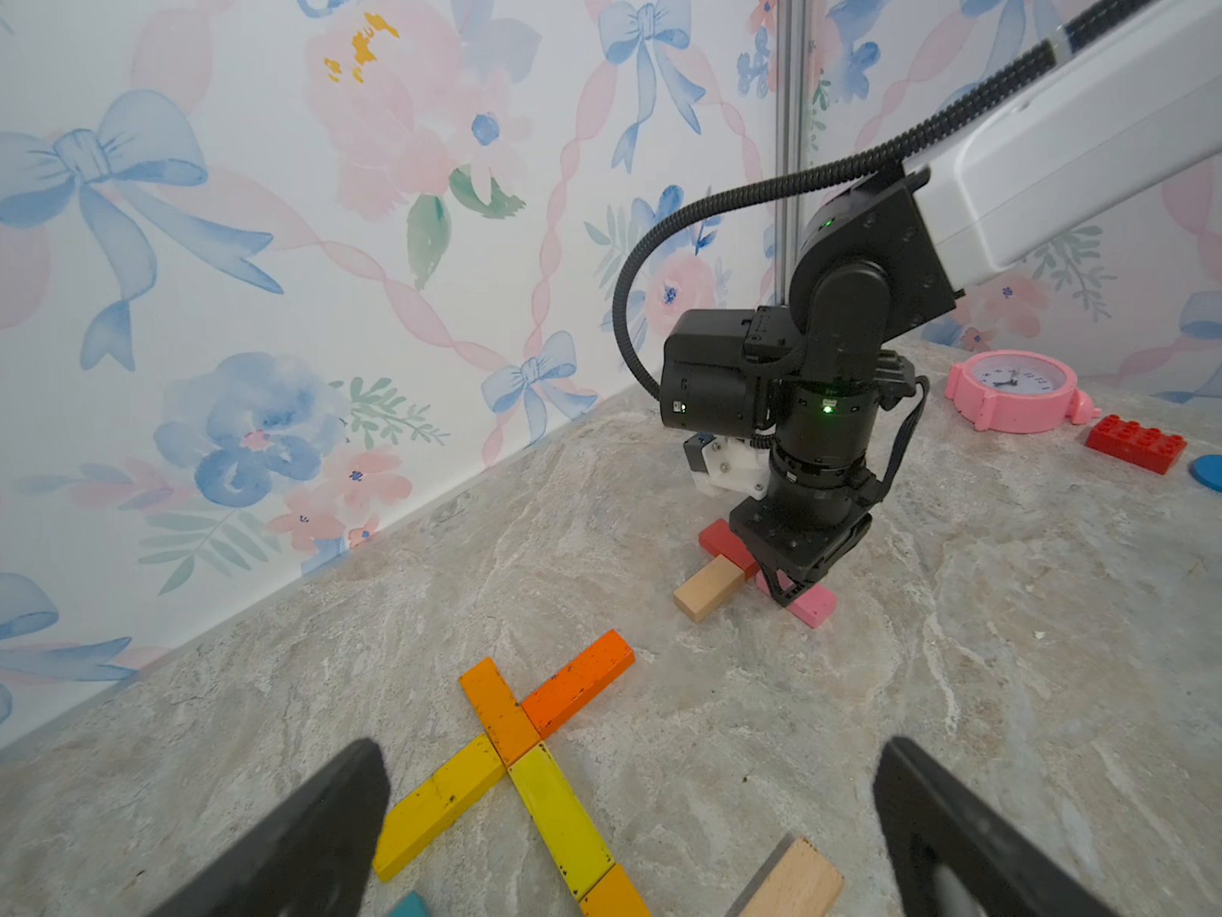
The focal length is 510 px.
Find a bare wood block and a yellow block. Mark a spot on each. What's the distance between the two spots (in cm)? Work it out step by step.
Bare wood block: pixel (718, 581), depth ≈ 44.4 cm
Yellow block: pixel (469, 775), depth ≈ 34.9 cm
Offset across the image ≈ 21.2 cm
Depth offset = 44.4 - 34.9 = 9.5 cm
Straight-line distance = sqrt(offset across the image^2 + depth offset^2) = sqrt(21.2^2 + 9.5^2) = 23.2 cm
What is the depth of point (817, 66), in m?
0.731
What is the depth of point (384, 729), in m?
0.402
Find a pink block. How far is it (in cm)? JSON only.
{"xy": [825, 600], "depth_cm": 41.8}
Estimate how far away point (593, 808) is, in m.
0.336
